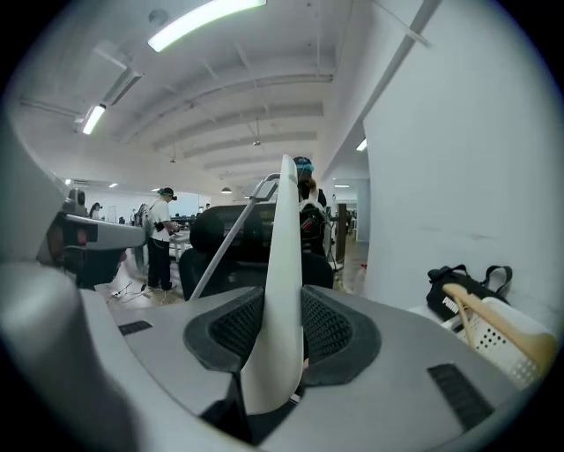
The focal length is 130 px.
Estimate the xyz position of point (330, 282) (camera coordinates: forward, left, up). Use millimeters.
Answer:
(360, -136, -177)

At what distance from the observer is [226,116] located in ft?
9.02

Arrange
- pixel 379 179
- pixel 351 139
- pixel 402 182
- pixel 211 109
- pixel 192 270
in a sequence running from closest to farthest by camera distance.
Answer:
pixel 192 270
pixel 402 182
pixel 379 179
pixel 351 139
pixel 211 109

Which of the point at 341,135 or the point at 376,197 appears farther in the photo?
the point at 341,135

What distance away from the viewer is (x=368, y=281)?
1.16 metres

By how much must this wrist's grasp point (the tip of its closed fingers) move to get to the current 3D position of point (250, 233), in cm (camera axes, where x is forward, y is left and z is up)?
(28.8, 9.2, 1.6)

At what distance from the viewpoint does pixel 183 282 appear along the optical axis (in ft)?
1.29

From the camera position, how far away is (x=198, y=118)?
261.5 cm

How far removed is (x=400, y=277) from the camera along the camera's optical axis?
70.4 centimetres

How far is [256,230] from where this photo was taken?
1.294 feet

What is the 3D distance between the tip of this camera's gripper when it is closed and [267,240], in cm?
28.5

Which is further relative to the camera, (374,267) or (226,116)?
(226,116)

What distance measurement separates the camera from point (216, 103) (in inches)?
87.75

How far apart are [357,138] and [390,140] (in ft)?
3.06

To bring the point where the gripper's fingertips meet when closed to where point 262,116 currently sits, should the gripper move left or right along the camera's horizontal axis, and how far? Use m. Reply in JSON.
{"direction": "left", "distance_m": 0.517}

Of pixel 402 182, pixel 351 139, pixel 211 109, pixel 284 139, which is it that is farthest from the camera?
pixel 284 139

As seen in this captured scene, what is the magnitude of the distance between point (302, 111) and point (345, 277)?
3639 mm

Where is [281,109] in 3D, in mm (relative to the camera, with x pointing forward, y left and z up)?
(2644, 46, 2647)

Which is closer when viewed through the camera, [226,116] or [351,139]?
[351,139]

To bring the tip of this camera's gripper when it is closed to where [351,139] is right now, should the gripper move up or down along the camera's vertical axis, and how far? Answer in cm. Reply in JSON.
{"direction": "up", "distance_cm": 118.7}

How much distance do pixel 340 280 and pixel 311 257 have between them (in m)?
2.07

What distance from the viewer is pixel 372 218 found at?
3.798 feet

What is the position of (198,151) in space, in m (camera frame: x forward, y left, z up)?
(4.150, 3.144, 2.592)

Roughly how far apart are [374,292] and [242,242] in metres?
1.30

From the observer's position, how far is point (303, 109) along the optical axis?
8.485 ft

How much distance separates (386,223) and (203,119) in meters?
4.36

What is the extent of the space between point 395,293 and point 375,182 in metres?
0.94
